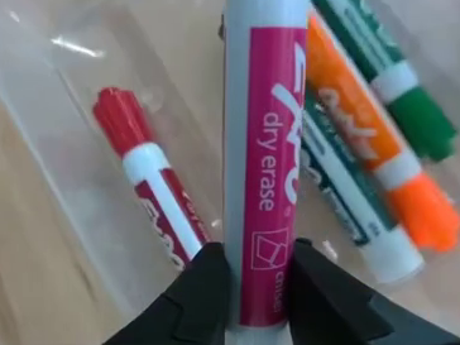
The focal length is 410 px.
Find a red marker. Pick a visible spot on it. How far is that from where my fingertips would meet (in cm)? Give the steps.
Where the fingertips would meet: at (263, 261), depth ≈ 10.9 cm
Red marker: at (152, 183), depth ≈ 15.8 cm
Forward = object depth - fingertip depth = 15.8 - 10.9 = 4.9 cm
Right of the fingertips ≈ -3.8 cm
Down from the fingertips ≈ -2.2 cm
Distance = √(forward² + right² + down²) = √(4.9² + (-3.8)² + (-2.2)²) = 6.6 cm
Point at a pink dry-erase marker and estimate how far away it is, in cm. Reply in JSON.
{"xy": [264, 158], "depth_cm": 8.0}
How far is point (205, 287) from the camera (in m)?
0.077
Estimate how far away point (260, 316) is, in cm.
8.9
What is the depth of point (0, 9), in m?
0.192
